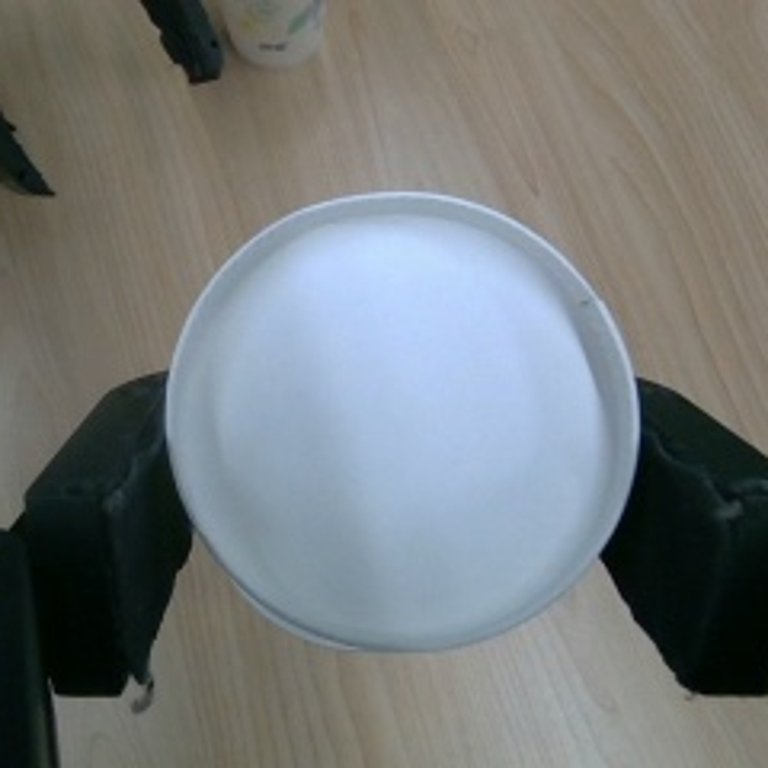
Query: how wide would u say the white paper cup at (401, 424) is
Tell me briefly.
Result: Probably around 0.055 m.
